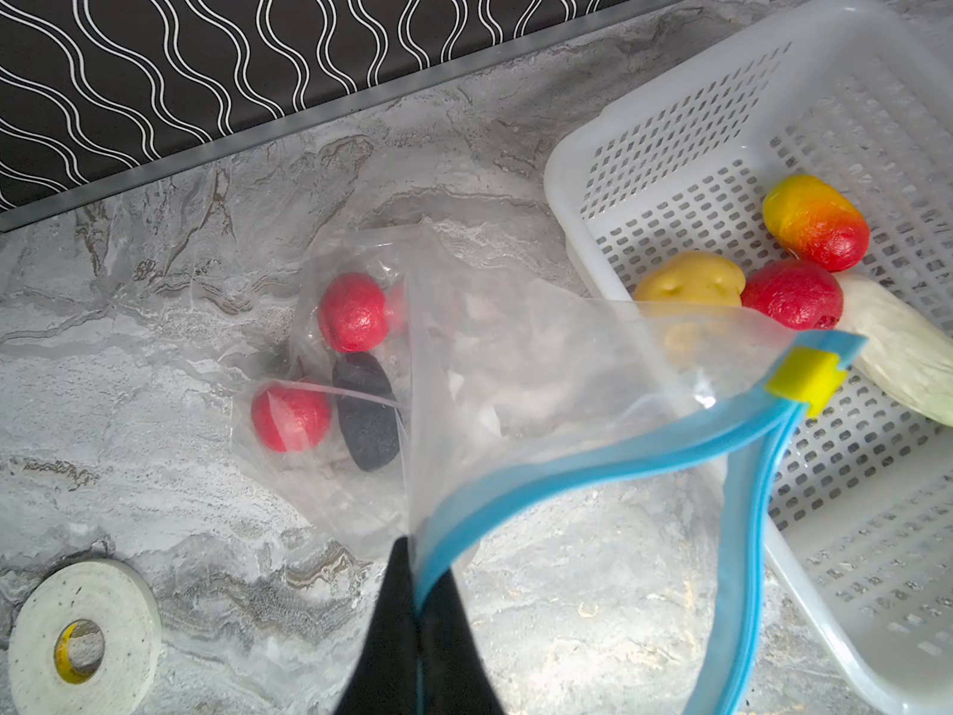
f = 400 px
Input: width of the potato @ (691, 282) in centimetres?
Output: 4.0 cm.
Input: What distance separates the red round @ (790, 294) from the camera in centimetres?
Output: 28.2 cm.
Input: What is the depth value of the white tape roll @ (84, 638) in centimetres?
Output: 32.2 cm.
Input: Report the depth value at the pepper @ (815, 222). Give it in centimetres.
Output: 30.3 cm.
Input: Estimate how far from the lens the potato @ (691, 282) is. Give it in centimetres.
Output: 29.0 cm.
